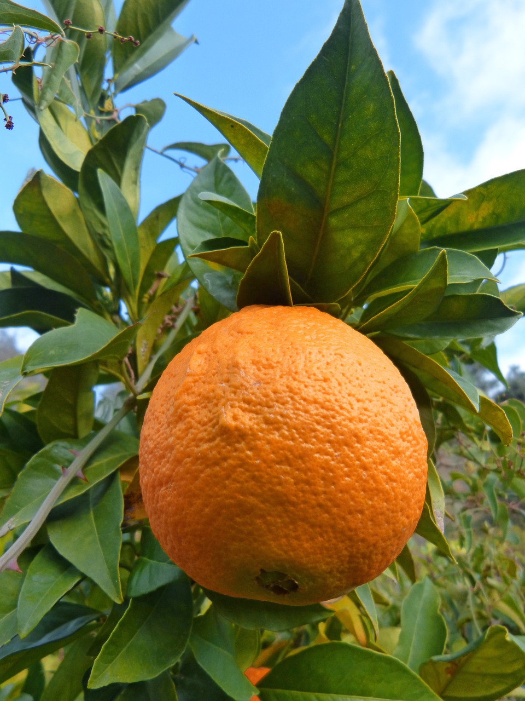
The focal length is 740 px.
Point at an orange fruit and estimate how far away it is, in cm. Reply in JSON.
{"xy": [282, 457], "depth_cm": 18.4}
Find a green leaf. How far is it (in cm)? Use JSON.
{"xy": [212, 227], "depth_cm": 26.9}
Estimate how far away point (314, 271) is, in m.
0.224
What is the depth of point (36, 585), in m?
0.228
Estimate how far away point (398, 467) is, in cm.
19.3
